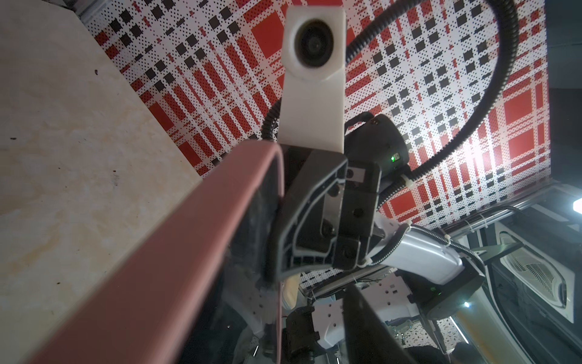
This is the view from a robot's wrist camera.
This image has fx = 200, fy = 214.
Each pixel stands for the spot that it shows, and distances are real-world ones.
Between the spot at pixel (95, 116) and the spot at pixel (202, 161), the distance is 266 mm.
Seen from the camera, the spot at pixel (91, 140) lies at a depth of 329 mm.
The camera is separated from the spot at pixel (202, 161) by 605 mm.
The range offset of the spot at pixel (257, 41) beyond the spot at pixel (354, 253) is 362 mm.
